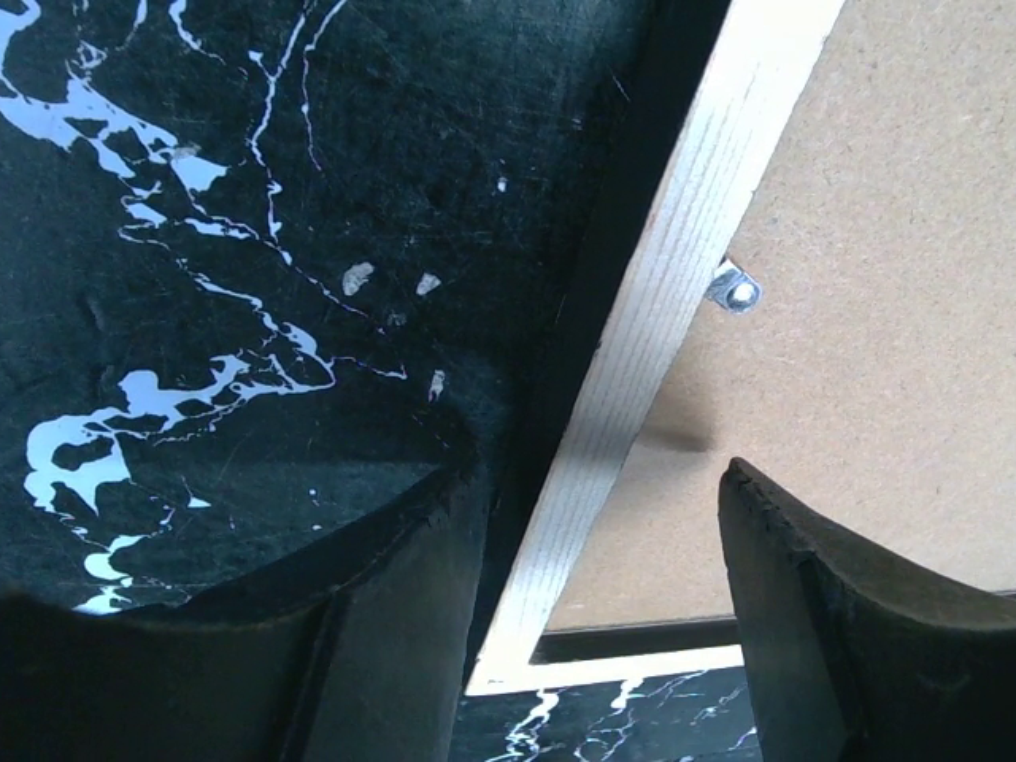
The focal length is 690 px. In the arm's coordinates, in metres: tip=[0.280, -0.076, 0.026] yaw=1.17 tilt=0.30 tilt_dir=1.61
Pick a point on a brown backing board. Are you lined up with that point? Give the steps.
Brown backing board: pixel (1000, 377)
Spot straight below the gripper: (600, 468)
Gap right in the image ≈ 0.106 m
Gap up in the image ≈ -0.001 m
Image right, in the arm's axes = (cos(yaw), sin(yaw)) = (cos(1.17), sin(1.17)) = (0.390, 0.921)
Image up, in the arm's axes = (-sin(yaw), cos(yaw)) = (-0.921, 0.390)
Move = gap right × image right + gap up × image up = 0.106 × (0.390, 0.921) + (-0.001) × (-0.921, 0.390) = (0.042, 0.097) m
New position = tip + move = (0.280, -0.076) + (0.042, 0.097) = (0.322, 0.021) m
Length of the move = √(0.042² + 0.097²) = 0.106 m
Lined up (within 0.02 m)? 0.106 ≥ 0.02, so no
